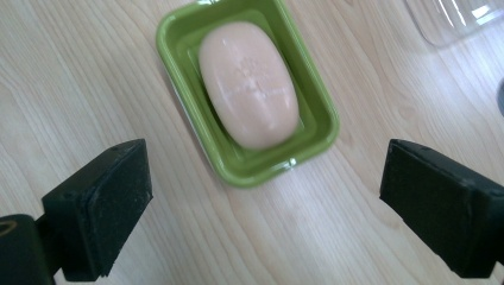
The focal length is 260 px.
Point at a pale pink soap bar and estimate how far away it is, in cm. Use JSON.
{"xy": [249, 86], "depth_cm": 16.9}
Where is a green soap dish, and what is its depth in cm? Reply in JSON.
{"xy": [245, 168], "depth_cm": 19.1}
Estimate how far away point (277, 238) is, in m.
0.202
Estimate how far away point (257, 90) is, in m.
0.170
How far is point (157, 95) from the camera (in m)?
0.202
